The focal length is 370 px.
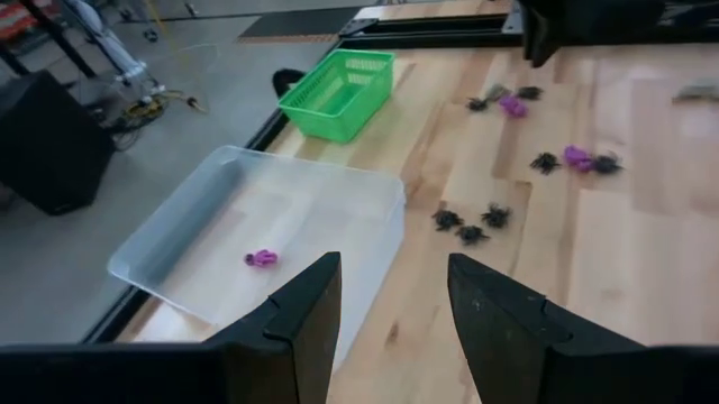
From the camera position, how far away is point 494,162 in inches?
16.22

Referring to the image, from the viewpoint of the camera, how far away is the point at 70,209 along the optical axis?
2.085m

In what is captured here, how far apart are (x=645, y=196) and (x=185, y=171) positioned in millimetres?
2140

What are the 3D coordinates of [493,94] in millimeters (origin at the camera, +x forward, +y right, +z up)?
(485, 175, 148)

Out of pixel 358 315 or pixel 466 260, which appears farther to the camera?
pixel 358 315

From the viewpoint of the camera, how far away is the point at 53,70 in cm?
342.4

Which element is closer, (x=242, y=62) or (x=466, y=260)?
(x=466, y=260)

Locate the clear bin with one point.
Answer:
[225, 225]

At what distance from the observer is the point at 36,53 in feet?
12.207

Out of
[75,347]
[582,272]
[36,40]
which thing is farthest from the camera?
[36,40]

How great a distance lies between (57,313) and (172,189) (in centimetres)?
75.3

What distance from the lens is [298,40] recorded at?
9.175ft

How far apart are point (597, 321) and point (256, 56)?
9.792 ft

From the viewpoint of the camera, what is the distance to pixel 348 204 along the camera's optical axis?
41.9 cm

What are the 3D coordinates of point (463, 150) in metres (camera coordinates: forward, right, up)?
(0.435, 0.120, 0.065)

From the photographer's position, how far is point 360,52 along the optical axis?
541 mm

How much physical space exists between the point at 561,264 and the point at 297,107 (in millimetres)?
391

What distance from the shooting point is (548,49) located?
0.356m
